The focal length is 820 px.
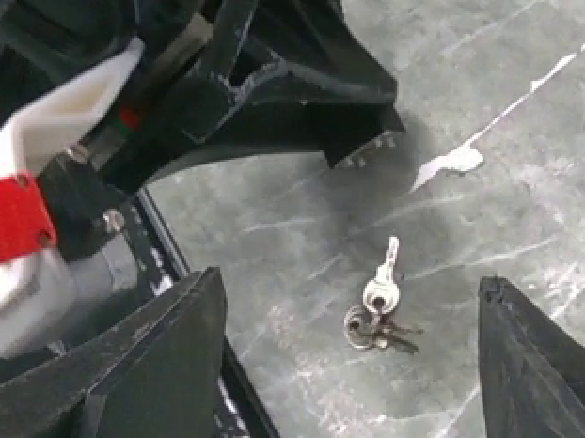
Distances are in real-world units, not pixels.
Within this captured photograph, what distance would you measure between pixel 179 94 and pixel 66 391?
14.9 cm

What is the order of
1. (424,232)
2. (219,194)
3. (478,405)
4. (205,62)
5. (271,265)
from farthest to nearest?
(219,194) > (271,265) > (424,232) > (478,405) > (205,62)

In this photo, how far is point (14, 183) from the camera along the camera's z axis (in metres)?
0.195

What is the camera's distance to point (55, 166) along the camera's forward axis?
0.206m

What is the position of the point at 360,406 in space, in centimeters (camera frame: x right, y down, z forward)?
(2.7, 7.3, 32.0)

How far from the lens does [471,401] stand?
0.984 feet

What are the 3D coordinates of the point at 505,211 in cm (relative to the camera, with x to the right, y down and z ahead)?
(8.4, -0.3, 31.7)

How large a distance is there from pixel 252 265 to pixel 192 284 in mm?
228

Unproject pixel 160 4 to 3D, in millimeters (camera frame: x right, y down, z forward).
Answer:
(-36, -60, 231)

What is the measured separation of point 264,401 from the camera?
34.2 cm

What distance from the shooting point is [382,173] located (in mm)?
349

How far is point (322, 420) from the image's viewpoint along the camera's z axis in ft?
1.071

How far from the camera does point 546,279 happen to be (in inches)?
11.80

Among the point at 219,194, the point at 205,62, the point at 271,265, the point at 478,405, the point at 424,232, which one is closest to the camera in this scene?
the point at 205,62

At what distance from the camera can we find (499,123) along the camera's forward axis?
33.0cm

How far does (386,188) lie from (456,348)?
0.249 ft

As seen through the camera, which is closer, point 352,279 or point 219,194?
point 352,279

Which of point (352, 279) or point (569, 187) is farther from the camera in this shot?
point (352, 279)

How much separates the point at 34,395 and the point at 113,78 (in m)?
0.149

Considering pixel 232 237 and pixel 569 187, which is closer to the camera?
pixel 569 187

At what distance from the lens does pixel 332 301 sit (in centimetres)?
34.1

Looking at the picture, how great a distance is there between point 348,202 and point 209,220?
0.071 meters

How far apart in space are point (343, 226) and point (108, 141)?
5.16 inches
